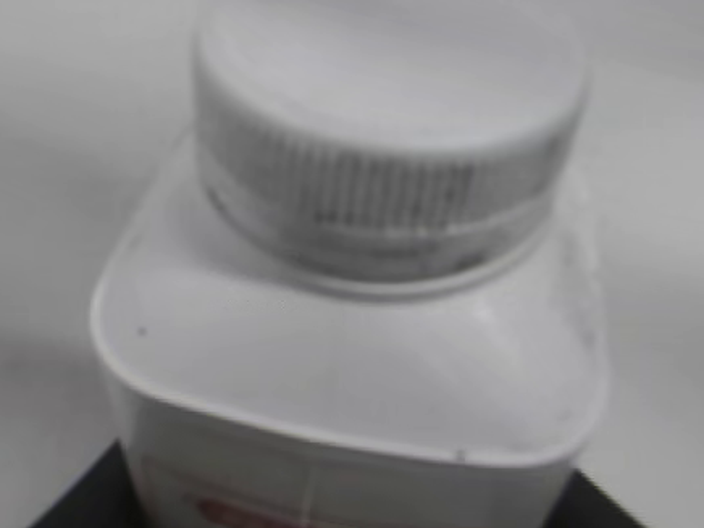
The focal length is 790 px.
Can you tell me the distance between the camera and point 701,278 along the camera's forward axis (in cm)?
22.9

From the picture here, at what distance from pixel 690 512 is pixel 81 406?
0.135 meters

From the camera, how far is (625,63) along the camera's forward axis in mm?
289

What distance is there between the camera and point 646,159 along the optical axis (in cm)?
25.8

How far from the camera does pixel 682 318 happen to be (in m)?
0.218

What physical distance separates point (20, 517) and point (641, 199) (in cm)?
19.1

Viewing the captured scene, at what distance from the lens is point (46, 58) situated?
9.49 inches

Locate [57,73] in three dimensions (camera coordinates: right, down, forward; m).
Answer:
(-0.089, -0.058, 0.238)

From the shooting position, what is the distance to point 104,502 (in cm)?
9.3

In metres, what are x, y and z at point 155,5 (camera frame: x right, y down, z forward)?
(-0.067, -0.089, 0.270)

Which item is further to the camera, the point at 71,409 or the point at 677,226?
the point at 677,226

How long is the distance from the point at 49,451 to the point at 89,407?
0.012 m

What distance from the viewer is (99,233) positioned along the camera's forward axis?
0.201 meters

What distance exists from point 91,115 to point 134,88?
19 millimetres

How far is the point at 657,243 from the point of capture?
0.235 meters

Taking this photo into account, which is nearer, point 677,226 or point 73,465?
point 73,465

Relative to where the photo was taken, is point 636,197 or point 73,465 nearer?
point 73,465

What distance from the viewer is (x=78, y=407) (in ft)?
0.552

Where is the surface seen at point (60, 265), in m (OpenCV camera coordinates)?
(-0.072, 0.000, 0.192)

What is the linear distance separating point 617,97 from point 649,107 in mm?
11
